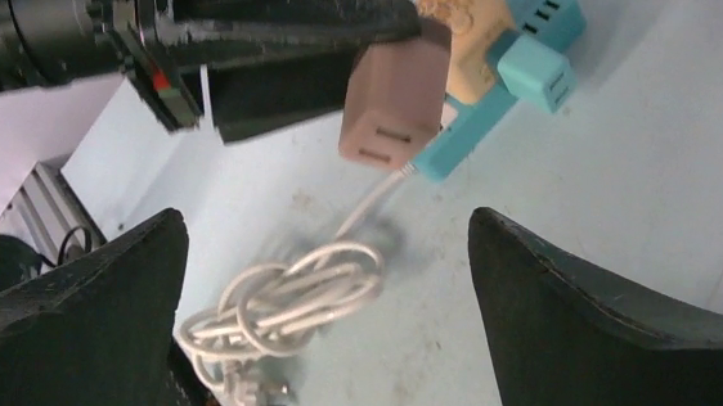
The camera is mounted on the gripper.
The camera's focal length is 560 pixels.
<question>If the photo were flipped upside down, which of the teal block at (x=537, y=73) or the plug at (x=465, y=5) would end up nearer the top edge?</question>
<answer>The teal block</answer>
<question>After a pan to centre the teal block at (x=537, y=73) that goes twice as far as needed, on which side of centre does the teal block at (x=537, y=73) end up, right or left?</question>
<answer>Left</answer>
